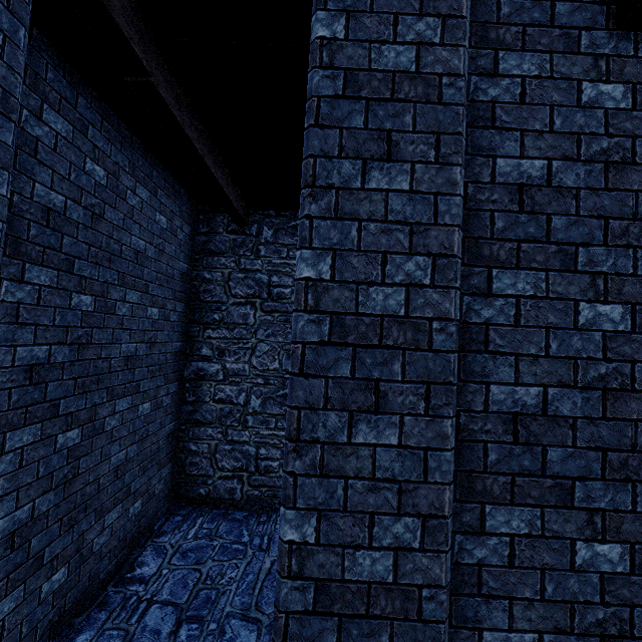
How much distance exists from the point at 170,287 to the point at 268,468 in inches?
154

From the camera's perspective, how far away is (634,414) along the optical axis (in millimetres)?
2047

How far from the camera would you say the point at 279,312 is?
255 inches

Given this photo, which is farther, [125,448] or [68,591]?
[125,448]

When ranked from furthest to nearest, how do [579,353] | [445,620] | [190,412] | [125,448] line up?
[190,412], [125,448], [579,353], [445,620]

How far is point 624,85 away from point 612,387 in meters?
2.03

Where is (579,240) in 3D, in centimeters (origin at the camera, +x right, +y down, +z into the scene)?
(170, -53, 211)

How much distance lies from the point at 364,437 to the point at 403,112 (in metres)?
1.96

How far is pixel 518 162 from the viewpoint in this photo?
214cm

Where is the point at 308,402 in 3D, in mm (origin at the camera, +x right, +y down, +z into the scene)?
(-72, 472, 1854)

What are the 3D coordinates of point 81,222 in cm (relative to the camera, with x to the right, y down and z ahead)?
(-261, -108, 350)

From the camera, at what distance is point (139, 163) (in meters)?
4.50

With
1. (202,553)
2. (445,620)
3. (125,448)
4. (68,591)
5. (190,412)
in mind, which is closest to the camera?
(445,620)

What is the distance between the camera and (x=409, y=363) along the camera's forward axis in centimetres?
187

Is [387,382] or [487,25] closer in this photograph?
[387,382]

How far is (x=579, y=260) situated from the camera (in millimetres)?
2104

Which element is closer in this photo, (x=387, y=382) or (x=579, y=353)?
(x=387, y=382)

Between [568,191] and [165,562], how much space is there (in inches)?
254

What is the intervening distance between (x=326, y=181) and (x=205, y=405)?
5620mm

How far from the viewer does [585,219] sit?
2119mm

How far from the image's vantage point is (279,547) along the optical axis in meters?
1.84

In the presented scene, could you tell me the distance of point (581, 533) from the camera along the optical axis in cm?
201

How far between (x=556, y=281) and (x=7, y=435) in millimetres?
4511
